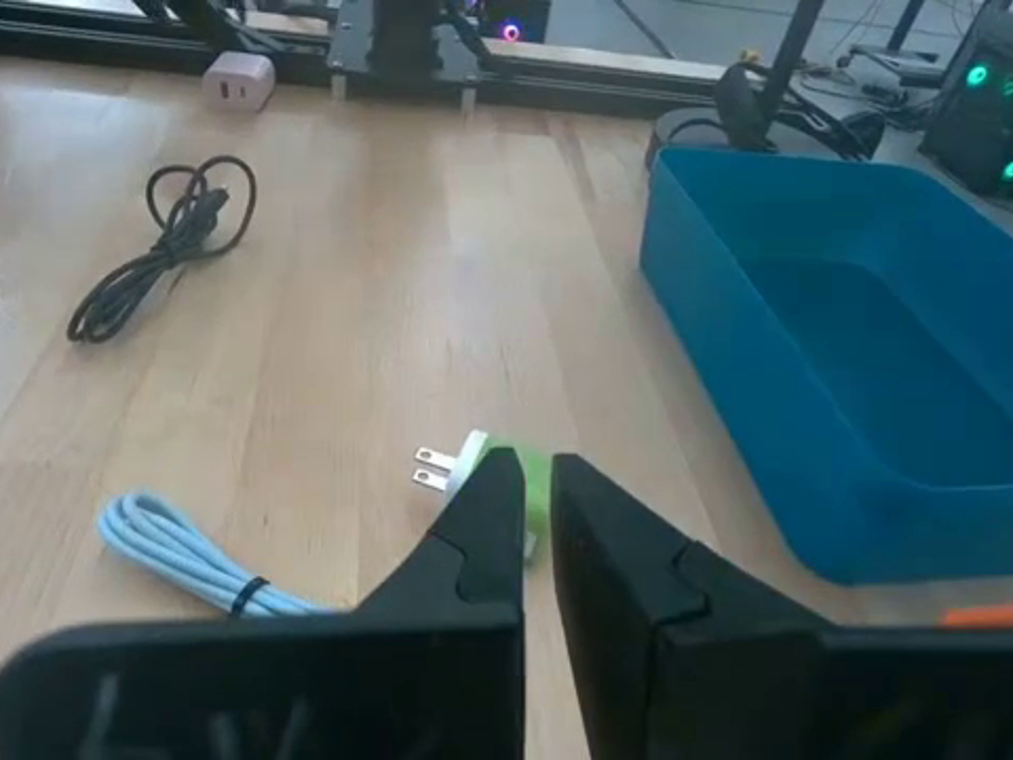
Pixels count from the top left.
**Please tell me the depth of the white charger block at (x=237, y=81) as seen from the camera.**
509 mm

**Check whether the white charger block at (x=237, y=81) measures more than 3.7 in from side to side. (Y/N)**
N

